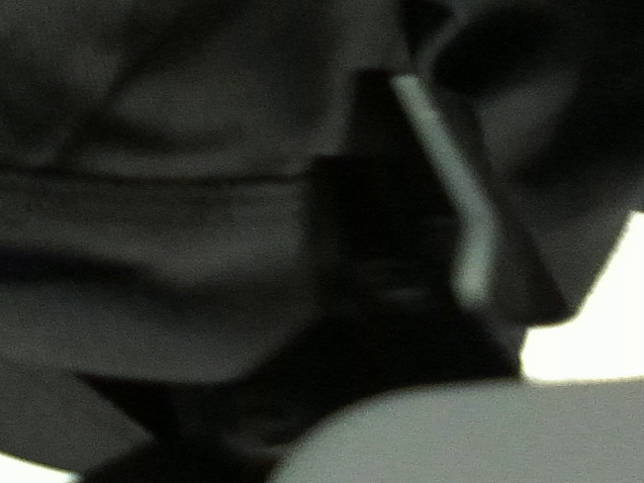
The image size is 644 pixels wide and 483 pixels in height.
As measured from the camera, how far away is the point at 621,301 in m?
0.275

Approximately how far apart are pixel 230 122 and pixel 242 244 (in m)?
0.019

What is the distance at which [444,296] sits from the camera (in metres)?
0.115

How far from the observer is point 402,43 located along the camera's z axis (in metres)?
0.168

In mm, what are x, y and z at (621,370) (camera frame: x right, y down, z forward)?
(73, 32, 292)

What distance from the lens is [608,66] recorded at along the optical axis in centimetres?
17.9

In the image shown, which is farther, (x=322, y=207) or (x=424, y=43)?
(x=424, y=43)

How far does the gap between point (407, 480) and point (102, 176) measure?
96 millimetres

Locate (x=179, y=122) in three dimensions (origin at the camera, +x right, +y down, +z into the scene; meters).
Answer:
(-0.022, -0.018, 0.162)

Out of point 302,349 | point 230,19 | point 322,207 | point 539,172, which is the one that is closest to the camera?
point 302,349

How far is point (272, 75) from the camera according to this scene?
0.163m

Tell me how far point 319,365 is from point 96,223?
62 millimetres

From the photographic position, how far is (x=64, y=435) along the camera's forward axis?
20.1 cm

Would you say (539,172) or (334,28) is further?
(539,172)

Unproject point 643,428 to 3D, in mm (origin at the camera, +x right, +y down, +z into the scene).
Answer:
(21, 13, 80)

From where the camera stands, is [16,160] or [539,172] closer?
[16,160]

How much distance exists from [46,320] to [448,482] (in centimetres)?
9.8

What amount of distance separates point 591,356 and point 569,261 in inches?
3.94

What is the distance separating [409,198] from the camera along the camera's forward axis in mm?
122

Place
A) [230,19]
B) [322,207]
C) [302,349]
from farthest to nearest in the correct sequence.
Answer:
[230,19], [322,207], [302,349]

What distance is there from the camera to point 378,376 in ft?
0.329

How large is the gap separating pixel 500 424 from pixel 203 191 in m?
0.093

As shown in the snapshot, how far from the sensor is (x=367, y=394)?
98mm
